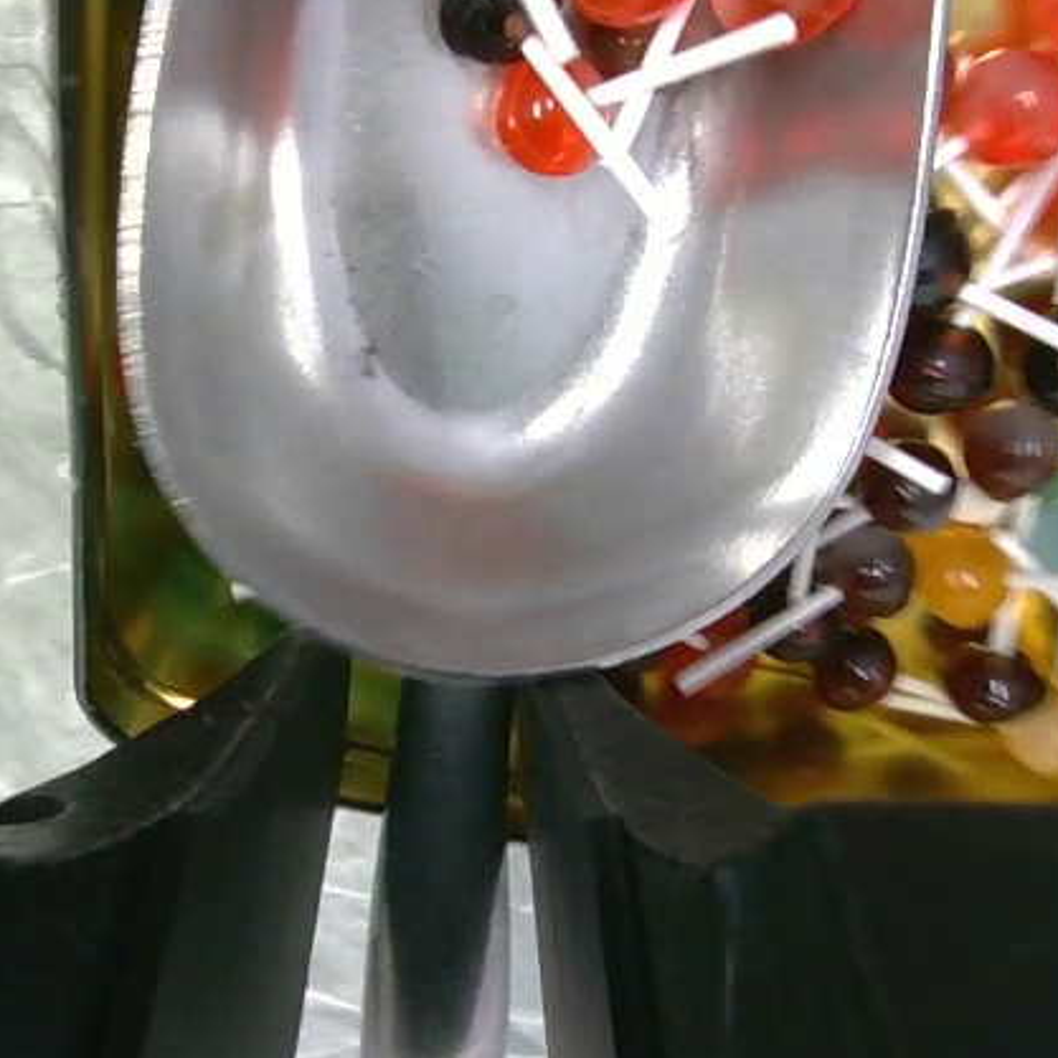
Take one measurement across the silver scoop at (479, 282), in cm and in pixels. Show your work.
Actual size ≈ 8.2 cm
Edges: (120, 282), (907, 282)
Size in pixels = 907 - 120 = 787 px
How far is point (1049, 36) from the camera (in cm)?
11.2
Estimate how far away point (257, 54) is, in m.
0.104
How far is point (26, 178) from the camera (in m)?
0.154
